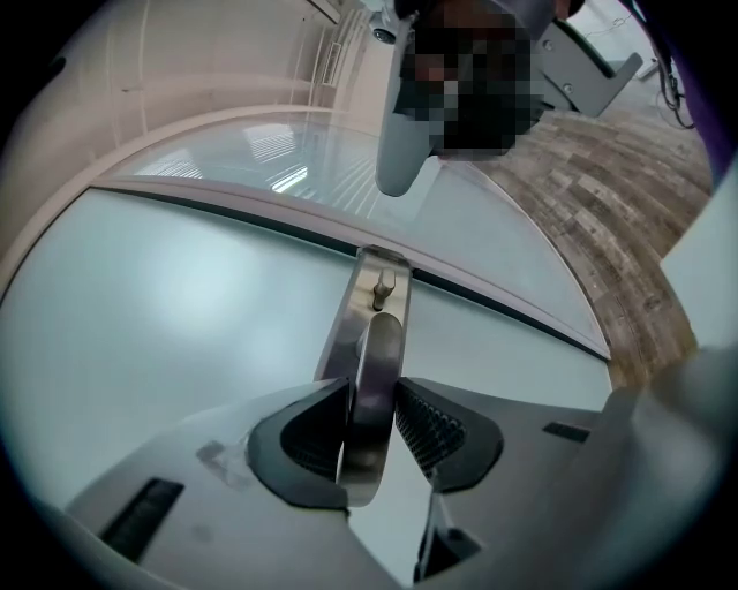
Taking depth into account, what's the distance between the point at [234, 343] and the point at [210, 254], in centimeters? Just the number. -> 13.4
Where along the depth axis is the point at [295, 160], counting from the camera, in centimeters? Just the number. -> 40.3
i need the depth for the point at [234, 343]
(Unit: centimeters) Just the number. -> 13.9
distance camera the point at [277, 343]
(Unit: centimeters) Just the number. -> 15.3
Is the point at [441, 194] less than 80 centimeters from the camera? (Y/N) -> Y
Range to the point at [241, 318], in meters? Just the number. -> 0.154
